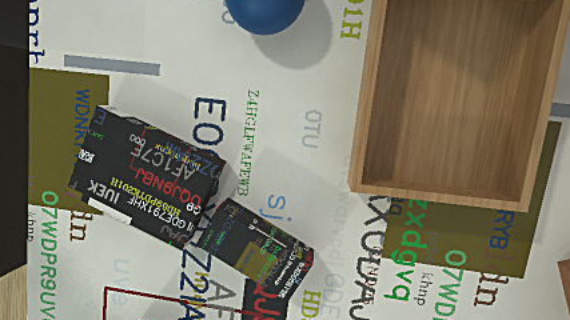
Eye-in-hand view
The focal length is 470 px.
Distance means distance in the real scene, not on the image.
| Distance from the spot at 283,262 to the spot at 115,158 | 11.6 centimetres |
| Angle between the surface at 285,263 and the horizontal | 0 degrees |
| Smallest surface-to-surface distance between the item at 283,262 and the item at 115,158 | 0.7 centimetres |
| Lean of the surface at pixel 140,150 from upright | 90 degrees |
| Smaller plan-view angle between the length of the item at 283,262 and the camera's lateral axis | 31 degrees |
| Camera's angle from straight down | 7 degrees |
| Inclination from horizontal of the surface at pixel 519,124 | 90 degrees |
